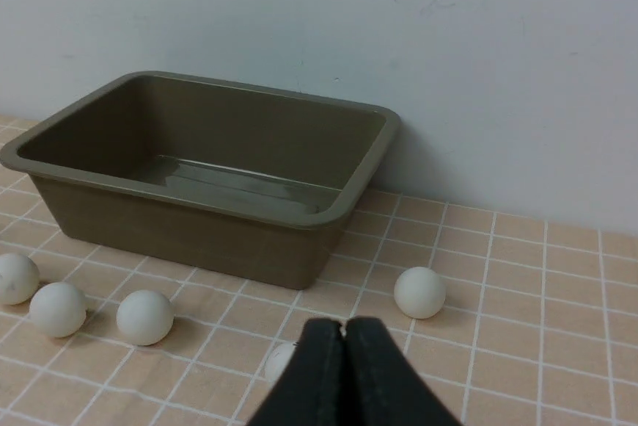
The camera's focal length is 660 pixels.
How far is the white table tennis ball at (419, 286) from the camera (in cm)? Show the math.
True span: about 4.0 cm
Edges: (419, 266), (419, 318)
Span in pixels = 318 - 266 = 52 px
Distance from the camera = focal length * true span / span in pixels = 660 * 4.0 / 52 = 50.8 cm
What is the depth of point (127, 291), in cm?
54.9
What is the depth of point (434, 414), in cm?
8.2
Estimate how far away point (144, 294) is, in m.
0.487
